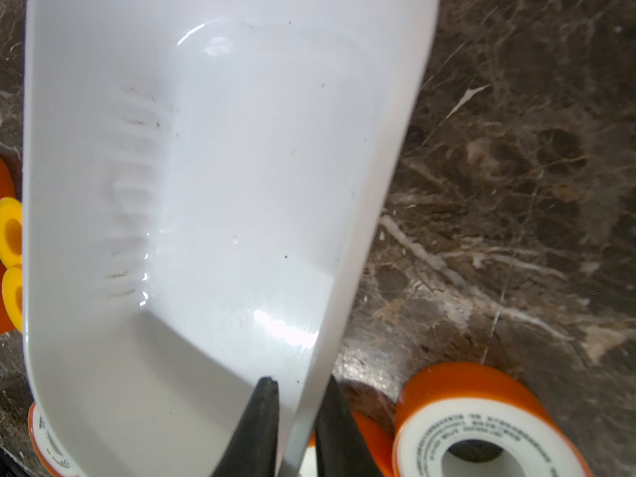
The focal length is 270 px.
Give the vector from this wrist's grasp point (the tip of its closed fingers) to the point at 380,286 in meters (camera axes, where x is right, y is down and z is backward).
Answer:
(0.040, -0.026, -0.049)

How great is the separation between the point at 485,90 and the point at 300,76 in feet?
0.272

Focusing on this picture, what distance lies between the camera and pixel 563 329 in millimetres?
126

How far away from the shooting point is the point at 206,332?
16.7 cm

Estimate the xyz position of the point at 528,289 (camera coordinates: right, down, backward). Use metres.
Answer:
(0.093, 0.021, -0.127)

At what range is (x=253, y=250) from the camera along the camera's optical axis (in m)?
0.151

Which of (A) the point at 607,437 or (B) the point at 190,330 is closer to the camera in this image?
(A) the point at 607,437

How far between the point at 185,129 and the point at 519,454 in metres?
0.218

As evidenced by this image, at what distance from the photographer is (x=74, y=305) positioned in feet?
0.478

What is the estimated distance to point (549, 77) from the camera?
11.5cm

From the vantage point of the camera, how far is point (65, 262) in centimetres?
13.7

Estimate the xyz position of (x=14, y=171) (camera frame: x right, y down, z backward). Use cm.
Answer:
(-27.6, -5.7, -21.9)

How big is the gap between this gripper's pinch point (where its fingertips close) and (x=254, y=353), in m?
0.073

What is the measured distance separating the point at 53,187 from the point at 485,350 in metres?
0.225

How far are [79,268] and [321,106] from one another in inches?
6.29

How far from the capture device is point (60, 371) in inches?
5.56

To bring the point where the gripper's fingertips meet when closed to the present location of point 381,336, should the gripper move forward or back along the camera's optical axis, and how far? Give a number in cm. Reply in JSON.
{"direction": "forward", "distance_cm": 5.3}

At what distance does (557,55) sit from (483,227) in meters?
0.068

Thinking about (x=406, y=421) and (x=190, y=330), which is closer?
(x=406, y=421)

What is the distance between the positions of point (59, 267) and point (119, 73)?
0.103 m

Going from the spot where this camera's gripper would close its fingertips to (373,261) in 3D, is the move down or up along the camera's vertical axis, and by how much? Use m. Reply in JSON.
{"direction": "up", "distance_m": 0.039}

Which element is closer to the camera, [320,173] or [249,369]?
[320,173]

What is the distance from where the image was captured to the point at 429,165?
0.130 metres

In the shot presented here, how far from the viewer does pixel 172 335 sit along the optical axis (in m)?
0.173

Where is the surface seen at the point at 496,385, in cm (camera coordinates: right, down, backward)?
(7.7, 5.9, -12.4)
